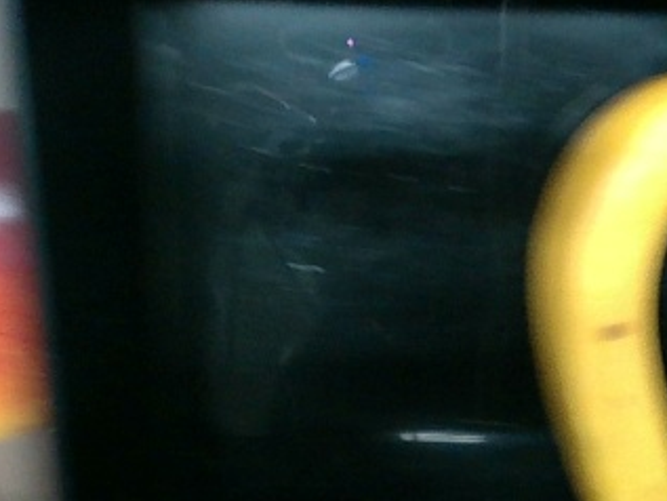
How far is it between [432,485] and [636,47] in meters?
0.191

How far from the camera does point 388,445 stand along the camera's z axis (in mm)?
333

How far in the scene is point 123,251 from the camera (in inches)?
11.07

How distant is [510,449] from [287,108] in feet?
0.536

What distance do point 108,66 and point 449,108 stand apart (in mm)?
118

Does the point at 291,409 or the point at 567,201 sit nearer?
the point at 567,201

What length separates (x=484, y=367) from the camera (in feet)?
1.056

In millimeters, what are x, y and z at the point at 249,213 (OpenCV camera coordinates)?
(-31, -14, 311)

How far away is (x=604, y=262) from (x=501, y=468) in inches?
4.34

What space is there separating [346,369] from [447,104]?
11.1 centimetres

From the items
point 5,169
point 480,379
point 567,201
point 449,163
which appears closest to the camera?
point 5,169

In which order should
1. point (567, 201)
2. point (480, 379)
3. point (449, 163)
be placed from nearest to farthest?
point (567, 201) → point (449, 163) → point (480, 379)

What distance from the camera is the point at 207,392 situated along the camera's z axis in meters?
0.331

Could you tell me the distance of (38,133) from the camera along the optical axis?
8.40 inches

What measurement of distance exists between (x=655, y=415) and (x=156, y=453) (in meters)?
0.188

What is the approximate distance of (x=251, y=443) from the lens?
0.336 m

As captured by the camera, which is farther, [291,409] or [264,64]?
[291,409]

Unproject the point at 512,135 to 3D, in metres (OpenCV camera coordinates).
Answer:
(0.067, -0.042, 0.298)

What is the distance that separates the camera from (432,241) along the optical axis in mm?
310

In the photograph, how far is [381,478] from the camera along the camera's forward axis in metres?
0.337

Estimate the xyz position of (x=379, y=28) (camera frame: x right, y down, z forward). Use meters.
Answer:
(0.017, -0.079, 0.290)

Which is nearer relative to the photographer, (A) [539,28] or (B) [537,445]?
(A) [539,28]

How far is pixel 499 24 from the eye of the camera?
28.7 centimetres
